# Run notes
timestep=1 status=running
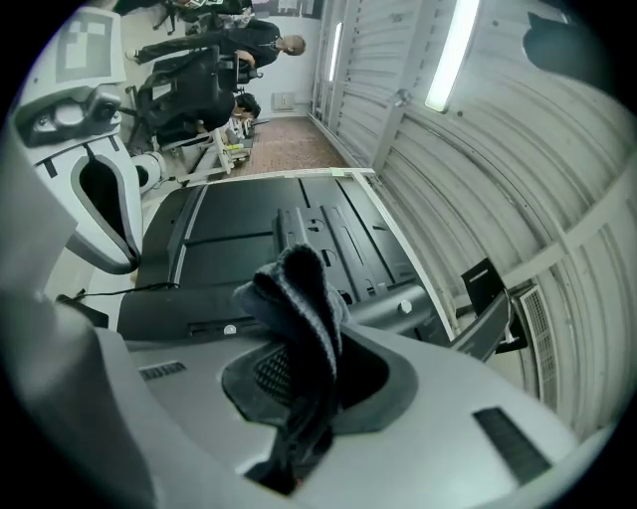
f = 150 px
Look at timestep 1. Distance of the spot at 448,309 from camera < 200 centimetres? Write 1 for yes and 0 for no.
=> 1
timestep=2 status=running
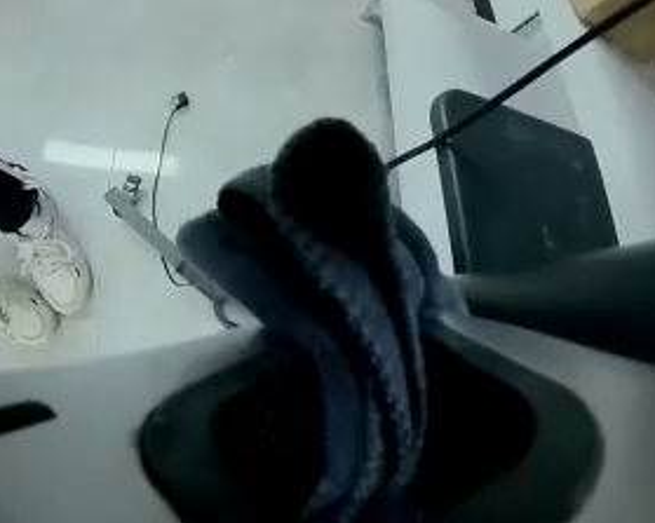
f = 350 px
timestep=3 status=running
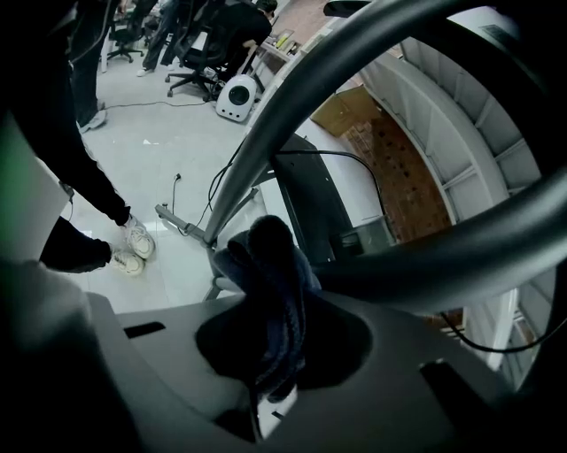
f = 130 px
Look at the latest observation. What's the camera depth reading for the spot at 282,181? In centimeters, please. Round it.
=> 22 centimetres
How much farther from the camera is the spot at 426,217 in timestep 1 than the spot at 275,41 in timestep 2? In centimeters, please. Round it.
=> 69 centimetres
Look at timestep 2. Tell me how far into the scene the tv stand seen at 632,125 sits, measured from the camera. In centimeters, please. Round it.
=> 34 centimetres
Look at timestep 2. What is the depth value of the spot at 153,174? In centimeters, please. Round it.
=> 70 centimetres
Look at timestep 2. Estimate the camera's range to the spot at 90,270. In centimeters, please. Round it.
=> 64 centimetres
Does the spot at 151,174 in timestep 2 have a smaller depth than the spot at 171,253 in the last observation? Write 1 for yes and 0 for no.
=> 0
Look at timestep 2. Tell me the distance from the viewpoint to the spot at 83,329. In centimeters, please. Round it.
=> 63 centimetres
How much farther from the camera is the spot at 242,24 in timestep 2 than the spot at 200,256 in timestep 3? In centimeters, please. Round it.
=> 20 centimetres
